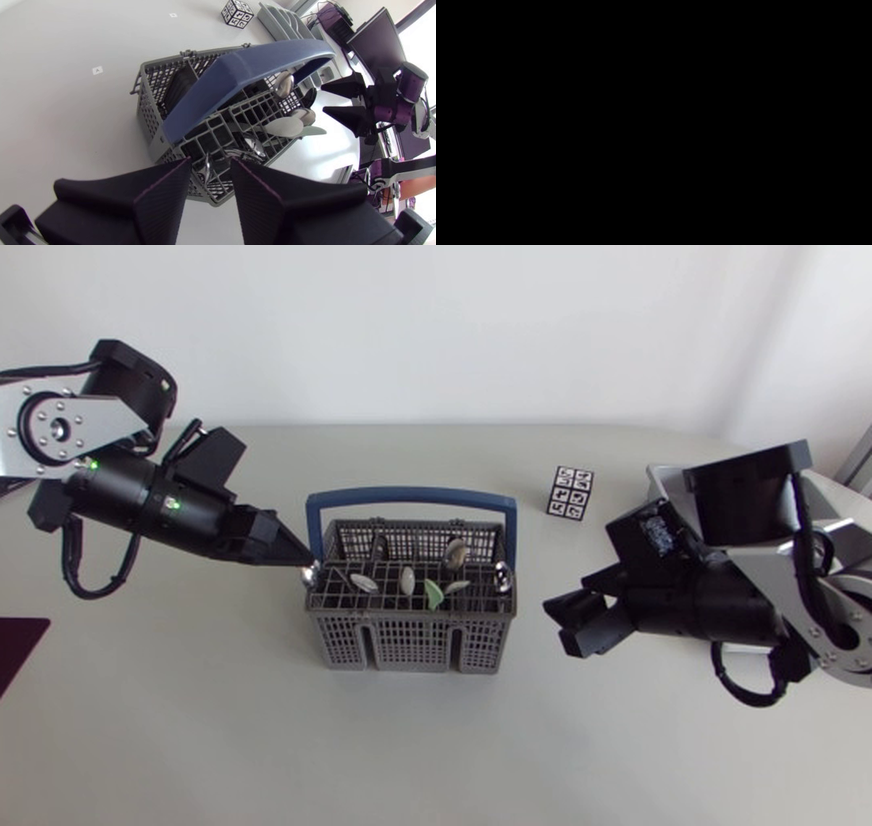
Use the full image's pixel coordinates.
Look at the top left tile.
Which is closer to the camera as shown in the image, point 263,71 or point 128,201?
point 128,201

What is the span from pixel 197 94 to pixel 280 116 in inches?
5.95

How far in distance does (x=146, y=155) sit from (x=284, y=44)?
22.3 cm

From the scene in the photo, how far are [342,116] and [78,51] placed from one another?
46.7 cm

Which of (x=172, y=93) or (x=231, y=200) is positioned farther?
(x=231, y=200)

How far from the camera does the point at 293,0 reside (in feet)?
3.44

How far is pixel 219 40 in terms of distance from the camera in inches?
15.93

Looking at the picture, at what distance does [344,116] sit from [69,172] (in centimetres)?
41.7

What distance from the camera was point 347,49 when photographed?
1142 millimetres

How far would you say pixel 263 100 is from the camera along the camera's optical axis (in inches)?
8.20

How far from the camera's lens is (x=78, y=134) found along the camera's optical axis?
199 millimetres

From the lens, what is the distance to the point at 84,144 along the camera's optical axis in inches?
7.86

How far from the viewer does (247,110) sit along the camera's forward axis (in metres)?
0.19

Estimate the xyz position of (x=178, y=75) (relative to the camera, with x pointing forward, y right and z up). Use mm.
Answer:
(195, -44, 53)

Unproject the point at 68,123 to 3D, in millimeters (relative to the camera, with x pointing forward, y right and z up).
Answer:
(195, -217, -3)

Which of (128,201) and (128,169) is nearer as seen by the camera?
(128,201)

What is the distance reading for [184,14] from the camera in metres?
0.39
